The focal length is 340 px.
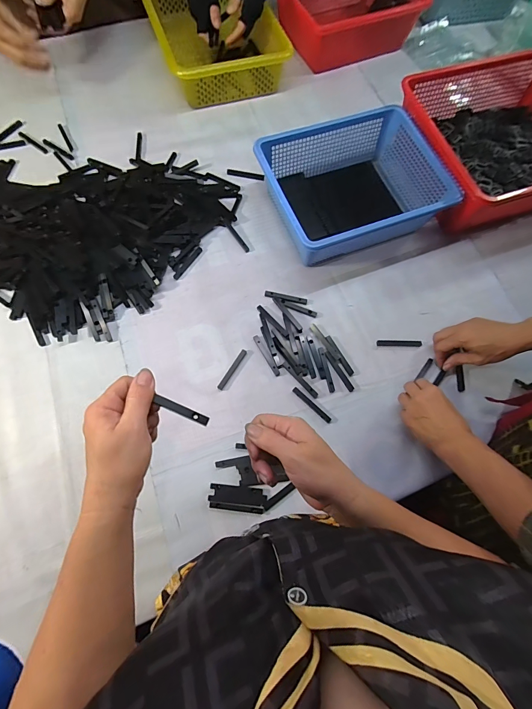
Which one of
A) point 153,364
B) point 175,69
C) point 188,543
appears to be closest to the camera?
point 188,543

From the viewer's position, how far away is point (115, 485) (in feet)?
0.861

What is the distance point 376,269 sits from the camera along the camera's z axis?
64.1 cm

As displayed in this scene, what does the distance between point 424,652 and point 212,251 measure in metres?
0.601

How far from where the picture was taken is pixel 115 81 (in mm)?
791

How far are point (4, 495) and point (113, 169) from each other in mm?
611

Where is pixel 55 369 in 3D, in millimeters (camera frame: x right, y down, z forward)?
(-343, 25, 548)

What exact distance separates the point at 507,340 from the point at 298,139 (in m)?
0.485

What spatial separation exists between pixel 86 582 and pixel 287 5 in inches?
43.32

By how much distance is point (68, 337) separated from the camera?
1.837ft

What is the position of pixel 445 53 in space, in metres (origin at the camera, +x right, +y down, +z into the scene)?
(0.463, -0.777, 0.868)

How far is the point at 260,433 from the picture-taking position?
1.062ft

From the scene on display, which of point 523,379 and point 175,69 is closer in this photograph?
point 523,379

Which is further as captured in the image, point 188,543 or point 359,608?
point 188,543

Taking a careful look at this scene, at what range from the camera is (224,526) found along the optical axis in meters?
0.471

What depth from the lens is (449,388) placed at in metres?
0.566

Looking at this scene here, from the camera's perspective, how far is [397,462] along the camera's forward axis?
1.696 feet

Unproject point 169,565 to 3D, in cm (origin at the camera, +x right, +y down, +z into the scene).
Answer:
(-13.0, 28.3, 45.2)

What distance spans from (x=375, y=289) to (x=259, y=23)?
0.672 metres

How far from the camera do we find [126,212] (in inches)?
23.86

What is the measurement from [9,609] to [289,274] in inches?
25.18

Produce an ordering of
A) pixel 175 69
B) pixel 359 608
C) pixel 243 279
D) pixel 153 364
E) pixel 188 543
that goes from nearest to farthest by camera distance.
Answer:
pixel 359 608, pixel 188 543, pixel 153 364, pixel 243 279, pixel 175 69

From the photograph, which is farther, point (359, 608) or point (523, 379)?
point (523, 379)
